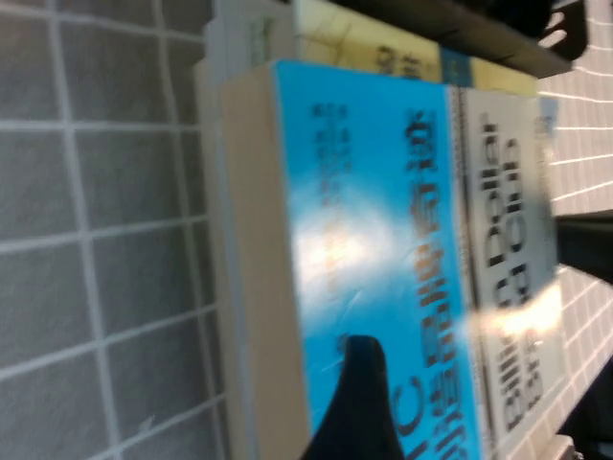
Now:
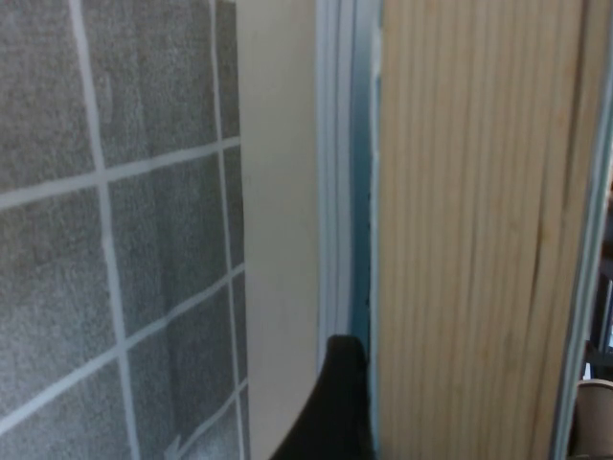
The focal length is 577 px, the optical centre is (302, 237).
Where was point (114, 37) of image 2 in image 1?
[97, 158]
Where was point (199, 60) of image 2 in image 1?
[166, 168]
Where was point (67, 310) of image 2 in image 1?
[58, 309]
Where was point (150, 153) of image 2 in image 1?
[124, 222]
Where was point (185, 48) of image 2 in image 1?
[154, 162]
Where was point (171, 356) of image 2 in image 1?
[144, 356]
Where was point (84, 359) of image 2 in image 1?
[70, 342]
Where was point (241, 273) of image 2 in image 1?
[213, 311]
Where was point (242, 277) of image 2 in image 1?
[214, 313]
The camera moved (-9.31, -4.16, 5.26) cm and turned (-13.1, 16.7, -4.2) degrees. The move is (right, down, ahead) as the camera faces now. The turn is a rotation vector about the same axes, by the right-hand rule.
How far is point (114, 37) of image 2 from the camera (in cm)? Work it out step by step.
Same point in image 1: (97, 158)
Lens distortion: small
Corrected for the turn = (97, 158) rotated by (13.1, -16.7, 4.2) degrees = (-132, -38)
Shift in x = -132 − 114 = -246 px
Pixels from centre = -132 − 302 = -434 px
Depth = (focal length × move right − pixels from centre × move ahead) ÷ shift = (577 × (-9.31) − (-434) × 5.26) ÷ (-246) = (-5371.87 − (-2282.84)) ÷ (-246) = -3089.03 ÷ (-246) = 12.6 cm
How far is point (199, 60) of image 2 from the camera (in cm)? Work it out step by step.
Same point in image 1: (166, 168)
Lens distortion: small
Corrected for the turn = (166, 168) rotated by (13.1, -16.7, 4.2) degrees = (-35, -10)
Shift in x = -35 − 199 = -234 px
Pixels from centre = -35 − 302 = -337 px
Depth = (focal length × move right − pixels from centre × move ahead) ÷ shift = (577 × (-9.31) − (-337) × 5.26) ÷ (-234) = (-5371.87 − (-1772.62)) ÷ (-234) = -3599.25 ÷ (-234) = 15.4 cm
